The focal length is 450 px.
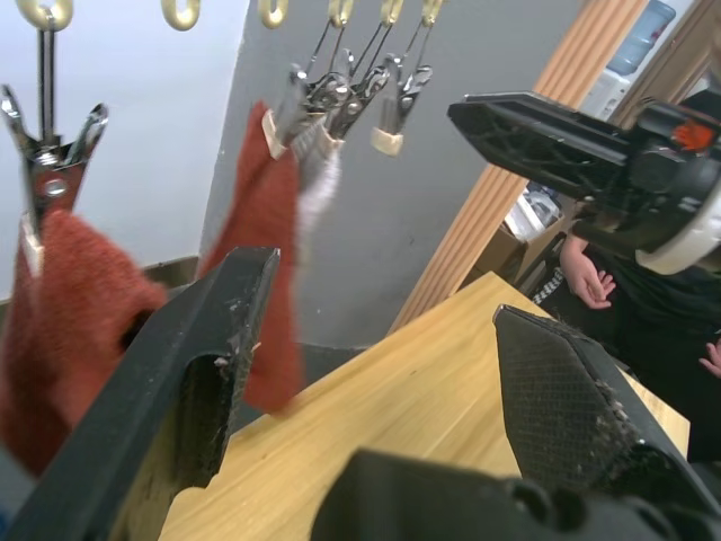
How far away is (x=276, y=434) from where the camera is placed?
325 millimetres

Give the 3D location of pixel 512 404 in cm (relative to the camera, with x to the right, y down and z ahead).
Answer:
(3.1, 2.7, 8.9)

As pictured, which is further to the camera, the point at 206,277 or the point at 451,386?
the point at 451,386

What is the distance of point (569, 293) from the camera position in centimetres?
102.6

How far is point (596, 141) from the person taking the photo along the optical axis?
16.7 cm

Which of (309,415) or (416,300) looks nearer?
(309,415)

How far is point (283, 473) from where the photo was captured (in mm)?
301

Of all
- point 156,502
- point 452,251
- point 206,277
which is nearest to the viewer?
point 156,502

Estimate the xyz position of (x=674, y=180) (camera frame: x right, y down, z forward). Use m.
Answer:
(0.115, -0.032, 0.158)

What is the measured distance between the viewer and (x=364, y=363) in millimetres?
396

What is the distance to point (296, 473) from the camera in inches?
11.90

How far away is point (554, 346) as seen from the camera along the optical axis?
0.080 m

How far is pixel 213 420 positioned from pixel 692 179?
0.581 feet

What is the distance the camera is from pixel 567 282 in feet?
3.324

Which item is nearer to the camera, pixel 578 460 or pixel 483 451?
pixel 578 460

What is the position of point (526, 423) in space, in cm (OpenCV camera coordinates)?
(3.2, 2.9, 8.3)

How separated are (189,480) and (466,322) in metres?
0.414

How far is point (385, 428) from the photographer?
34.1 centimetres

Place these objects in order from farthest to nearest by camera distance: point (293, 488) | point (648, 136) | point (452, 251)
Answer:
1. point (452, 251)
2. point (293, 488)
3. point (648, 136)

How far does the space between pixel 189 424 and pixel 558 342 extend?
0.064 meters

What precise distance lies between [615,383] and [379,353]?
0.344 metres

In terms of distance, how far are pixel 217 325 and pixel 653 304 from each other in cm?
105.4
